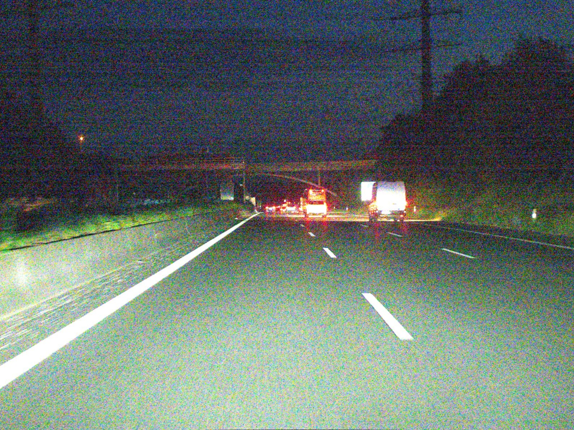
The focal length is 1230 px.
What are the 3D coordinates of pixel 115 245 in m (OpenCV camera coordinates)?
(-3.48, 0.63, 25.01)

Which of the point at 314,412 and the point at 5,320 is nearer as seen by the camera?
the point at 314,412

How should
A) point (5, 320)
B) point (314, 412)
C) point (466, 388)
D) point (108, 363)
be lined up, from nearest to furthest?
1. point (314, 412)
2. point (466, 388)
3. point (108, 363)
4. point (5, 320)

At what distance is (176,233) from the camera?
1512 inches

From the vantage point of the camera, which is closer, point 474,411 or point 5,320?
point 474,411

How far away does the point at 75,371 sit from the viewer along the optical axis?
36.2ft

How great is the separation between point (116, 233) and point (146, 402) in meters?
17.3

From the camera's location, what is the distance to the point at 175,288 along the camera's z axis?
2098 cm

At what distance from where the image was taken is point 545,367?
37.2ft

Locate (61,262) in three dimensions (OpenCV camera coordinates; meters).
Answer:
(-3.50, 0.74, 19.14)

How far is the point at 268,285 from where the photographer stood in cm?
2190

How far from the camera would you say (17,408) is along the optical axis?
9.09m

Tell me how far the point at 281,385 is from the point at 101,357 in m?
2.59

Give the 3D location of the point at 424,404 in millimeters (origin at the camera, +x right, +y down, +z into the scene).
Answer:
(1047, 1431, 9342)

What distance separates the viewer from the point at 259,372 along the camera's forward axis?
10963 mm

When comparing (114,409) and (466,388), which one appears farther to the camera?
(466,388)

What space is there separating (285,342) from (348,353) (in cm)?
114

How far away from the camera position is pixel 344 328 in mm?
14548

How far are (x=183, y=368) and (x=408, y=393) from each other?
246 cm

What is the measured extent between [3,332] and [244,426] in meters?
6.40

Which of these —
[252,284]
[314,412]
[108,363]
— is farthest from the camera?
[252,284]

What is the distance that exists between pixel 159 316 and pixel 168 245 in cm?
1859

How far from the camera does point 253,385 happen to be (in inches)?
408
